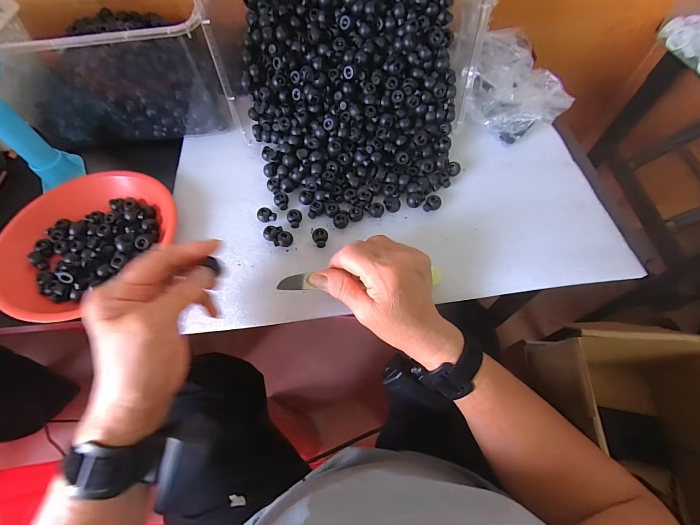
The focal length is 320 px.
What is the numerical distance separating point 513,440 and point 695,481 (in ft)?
1.362

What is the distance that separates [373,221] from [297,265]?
0.343ft

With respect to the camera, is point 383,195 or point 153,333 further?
point 383,195

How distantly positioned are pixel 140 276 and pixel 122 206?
21.3cm

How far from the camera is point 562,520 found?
0.873 ft

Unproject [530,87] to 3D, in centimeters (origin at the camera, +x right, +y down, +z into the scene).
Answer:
(24.5, -23.8, 44.0)

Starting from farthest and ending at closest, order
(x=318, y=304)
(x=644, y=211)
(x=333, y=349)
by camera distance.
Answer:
(x=333, y=349) → (x=644, y=211) → (x=318, y=304)

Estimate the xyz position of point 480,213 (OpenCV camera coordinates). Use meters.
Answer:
(0.155, -0.059, 0.384)

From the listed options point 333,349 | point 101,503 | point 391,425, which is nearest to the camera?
point 101,503

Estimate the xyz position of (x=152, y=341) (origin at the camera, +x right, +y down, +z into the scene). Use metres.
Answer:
(-0.141, 0.057, 0.230)

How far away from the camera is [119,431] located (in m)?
0.226

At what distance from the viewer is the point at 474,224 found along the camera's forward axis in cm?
37.4

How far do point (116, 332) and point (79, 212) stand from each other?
27.2 cm

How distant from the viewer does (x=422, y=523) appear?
0.761 feet

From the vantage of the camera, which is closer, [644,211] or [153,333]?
[153,333]

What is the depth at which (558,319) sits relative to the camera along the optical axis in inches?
39.74

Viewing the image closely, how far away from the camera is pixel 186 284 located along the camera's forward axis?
0.850 ft

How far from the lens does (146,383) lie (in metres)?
0.230

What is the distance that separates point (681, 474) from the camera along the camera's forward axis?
0.479m

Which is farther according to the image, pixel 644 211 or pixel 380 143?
pixel 644 211

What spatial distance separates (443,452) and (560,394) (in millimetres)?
193

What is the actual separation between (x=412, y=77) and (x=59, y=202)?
464mm

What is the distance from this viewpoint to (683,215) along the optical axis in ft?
1.965
